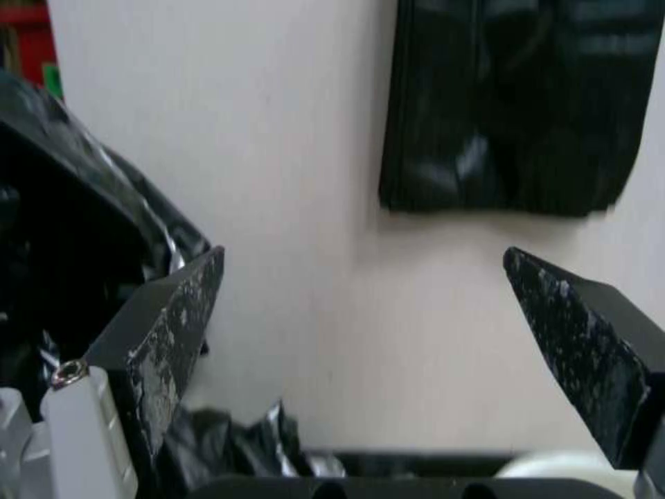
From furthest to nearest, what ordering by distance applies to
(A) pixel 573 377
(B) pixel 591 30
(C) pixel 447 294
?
(C) pixel 447 294 → (B) pixel 591 30 → (A) pixel 573 377

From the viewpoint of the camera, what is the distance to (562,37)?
39.4 cm

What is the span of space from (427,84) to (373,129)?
0.090 m

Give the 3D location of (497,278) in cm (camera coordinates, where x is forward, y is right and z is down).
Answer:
(51.8, 25.0, 3.1)

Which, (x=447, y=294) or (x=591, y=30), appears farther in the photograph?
(x=447, y=294)

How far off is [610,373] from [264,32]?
1.484 ft

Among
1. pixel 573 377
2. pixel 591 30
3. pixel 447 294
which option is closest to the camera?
pixel 573 377

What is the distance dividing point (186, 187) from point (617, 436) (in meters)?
0.501

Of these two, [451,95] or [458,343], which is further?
[458,343]

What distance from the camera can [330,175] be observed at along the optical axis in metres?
0.479

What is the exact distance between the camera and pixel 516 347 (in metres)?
0.548

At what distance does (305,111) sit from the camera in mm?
458

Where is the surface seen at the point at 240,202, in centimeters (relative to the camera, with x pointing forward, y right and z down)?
(48.9, -13.6, -5.2)

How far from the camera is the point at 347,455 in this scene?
599 mm

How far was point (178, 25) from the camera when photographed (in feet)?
1.421

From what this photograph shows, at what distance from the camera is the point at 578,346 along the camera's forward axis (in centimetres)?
9.1

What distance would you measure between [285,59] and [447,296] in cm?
35.0

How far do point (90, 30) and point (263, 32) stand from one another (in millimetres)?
227

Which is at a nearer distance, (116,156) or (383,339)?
(116,156)

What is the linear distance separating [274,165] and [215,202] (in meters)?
0.096

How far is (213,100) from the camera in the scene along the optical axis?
0.455m

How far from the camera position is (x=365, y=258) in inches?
20.09

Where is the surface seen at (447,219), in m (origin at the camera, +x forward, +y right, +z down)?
(0.496, 0.166, -0.035)
